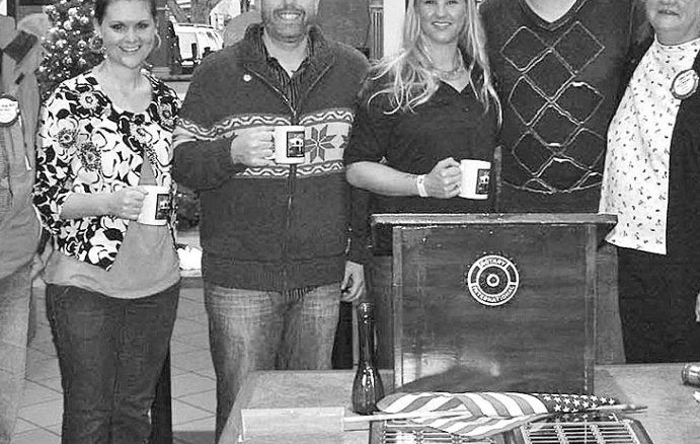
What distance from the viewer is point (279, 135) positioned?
3093 millimetres

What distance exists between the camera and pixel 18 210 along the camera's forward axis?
3368 mm

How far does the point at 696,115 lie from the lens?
10.4 feet

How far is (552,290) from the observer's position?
246cm

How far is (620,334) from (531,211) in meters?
0.40

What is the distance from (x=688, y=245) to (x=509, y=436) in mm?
1074

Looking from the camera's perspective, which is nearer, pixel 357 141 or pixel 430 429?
pixel 430 429

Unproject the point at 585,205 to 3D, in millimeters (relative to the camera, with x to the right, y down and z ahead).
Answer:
(635, -45, 3488)

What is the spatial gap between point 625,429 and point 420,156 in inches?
47.3

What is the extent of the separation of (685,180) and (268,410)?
4.45ft

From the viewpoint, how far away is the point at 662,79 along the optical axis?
129 inches

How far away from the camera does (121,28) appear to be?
129 inches

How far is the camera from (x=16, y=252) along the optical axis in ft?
11.1

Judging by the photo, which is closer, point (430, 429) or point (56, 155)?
point (430, 429)

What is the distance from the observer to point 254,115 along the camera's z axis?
345 centimetres

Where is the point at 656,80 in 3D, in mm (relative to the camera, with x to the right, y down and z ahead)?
(780, -359, 3277)

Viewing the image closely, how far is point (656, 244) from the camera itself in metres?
3.22

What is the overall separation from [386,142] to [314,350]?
24.6 inches

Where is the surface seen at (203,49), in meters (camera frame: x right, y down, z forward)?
(-1.72, -2.02, 14.93)

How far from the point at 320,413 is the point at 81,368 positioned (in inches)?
44.7

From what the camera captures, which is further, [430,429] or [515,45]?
[515,45]
